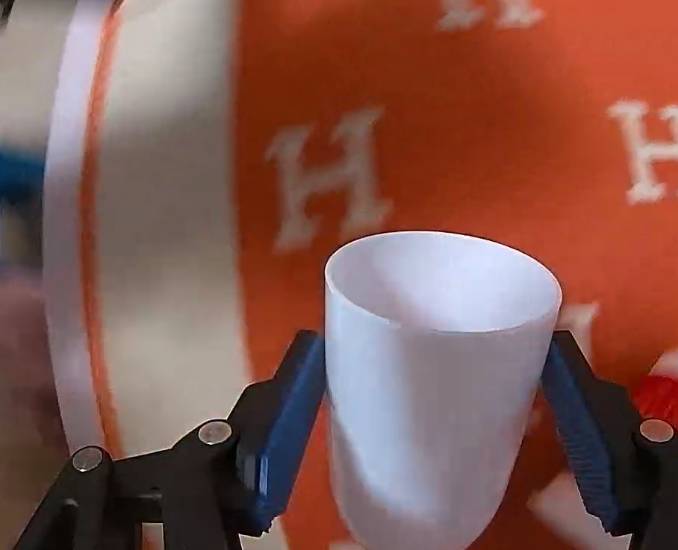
- the surface at (617, 345) / the surface at (408, 203) distance: 4.0 in
- the surface at (74, 83) distance from lens: 7.7 in
- distant one of the surface at (95, 351), the surface at (398, 476): the surface at (95, 351)
- the surface at (411, 401) depth: 3.7 in
- the surface at (82, 434) camera depth: 7.4 in
- the surface at (617, 345) camera distance: 6.1 in
- measured depth of the surface at (408, 203): 6.7 in
- line length the surface at (95, 351) to the surface at (74, 83): 5.3 in
